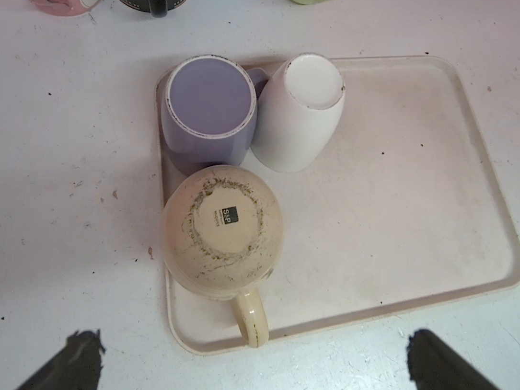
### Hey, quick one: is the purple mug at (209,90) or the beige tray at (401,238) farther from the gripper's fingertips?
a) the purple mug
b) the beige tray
b) the beige tray

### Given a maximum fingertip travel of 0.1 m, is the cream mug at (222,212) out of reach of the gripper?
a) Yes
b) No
a) Yes

